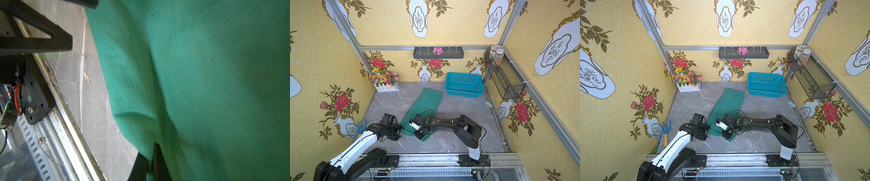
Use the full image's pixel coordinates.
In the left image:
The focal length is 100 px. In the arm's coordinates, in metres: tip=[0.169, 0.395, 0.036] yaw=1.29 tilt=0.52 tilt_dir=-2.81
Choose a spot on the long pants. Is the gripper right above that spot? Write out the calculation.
Long pants: pixel (204, 78)
Spot straight below the gripper: (153, 135)
Gap right in the picture: about 0.049 m
Gap up in the picture: about 0.062 m
Picture right, in the arm's axes = (cos(yaw), sin(yaw)) = (cos(1.29), sin(1.29)) = (0.277, 0.961)
Picture up, in the arm's axes = (-sin(yaw), cos(yaw)) = (-0.961, 0.277)
Move = gap right * picture right + gap up * picture up = 0.049 * (0.277, 0.961) + 0.062 * (-0.961, 0.277) = (-0.046, 0.064) m
Goal = tip + move = (0.169, 0.395) + (-0.046, 0.064) = (0.123, 0.459) m
Length of the move = sqrt((-0.046)^2 + 0.064^2) = 0.079 m
Lined up (within 0.02 m)? 0.079 >= 0.02, so no
